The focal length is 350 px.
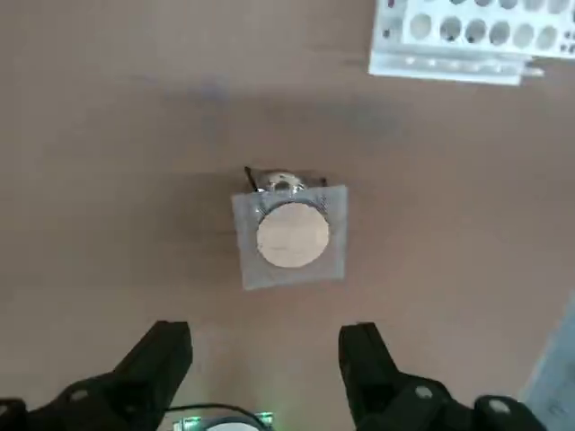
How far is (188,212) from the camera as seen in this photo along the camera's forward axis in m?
0.505

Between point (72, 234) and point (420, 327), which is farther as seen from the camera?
point (420, 327)

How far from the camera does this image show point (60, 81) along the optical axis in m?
0.415

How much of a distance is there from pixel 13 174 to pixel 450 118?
0.602 metres

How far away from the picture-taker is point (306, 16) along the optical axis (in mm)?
421

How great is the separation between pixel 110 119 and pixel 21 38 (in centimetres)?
12.0

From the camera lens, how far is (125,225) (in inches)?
19.71

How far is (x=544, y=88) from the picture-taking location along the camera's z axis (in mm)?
495

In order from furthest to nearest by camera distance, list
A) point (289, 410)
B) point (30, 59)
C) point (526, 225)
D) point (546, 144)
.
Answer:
point (289, 410) → point (526, 225) → point (546, 144) → point (30, 59)

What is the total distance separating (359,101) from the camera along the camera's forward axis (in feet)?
1.546

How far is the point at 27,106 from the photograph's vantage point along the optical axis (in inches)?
16.56

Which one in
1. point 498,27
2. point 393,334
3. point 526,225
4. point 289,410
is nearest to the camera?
point 498,27

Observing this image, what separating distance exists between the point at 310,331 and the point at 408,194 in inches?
11.71

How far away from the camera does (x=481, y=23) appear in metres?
0.356

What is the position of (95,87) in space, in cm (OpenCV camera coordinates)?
(-23.9, -16.2, 42.2)

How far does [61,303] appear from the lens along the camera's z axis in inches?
21.19

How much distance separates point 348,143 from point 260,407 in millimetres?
544

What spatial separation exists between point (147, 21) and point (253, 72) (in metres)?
0.133

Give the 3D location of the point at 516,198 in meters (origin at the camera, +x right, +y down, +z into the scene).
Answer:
(0.372, -0.034, 0.568)

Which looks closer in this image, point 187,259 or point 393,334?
point 187,259

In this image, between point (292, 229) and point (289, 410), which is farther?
point (289, 410)

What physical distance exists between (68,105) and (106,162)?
7.9cm

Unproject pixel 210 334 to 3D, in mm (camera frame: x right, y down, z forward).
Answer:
(-138, 200, 602)
